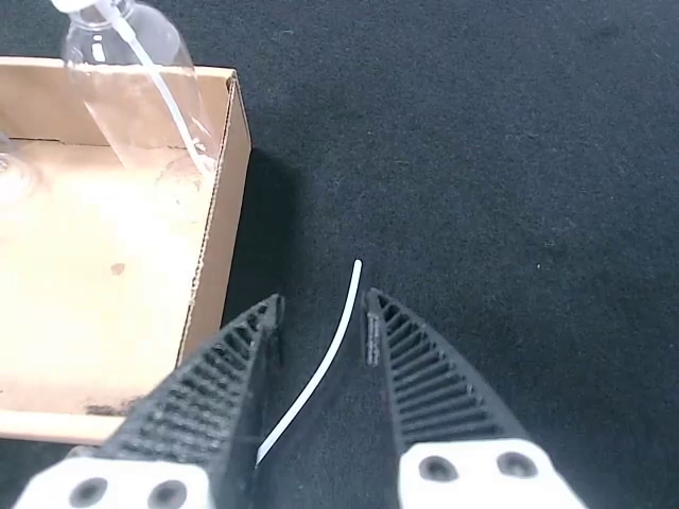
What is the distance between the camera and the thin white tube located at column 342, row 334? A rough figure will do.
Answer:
~20 centimeters
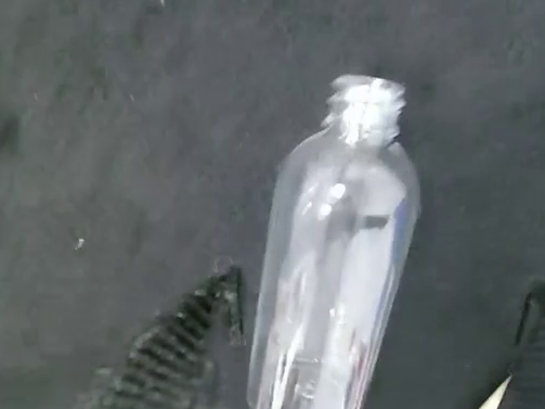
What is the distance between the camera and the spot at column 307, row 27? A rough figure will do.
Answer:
~15 centimeters
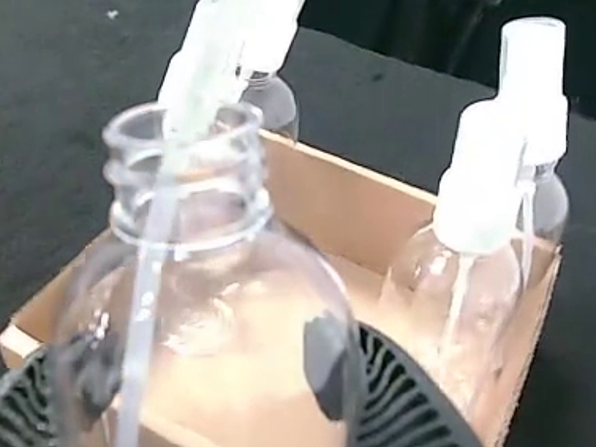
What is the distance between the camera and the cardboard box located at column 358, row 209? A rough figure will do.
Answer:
~35 centimeters
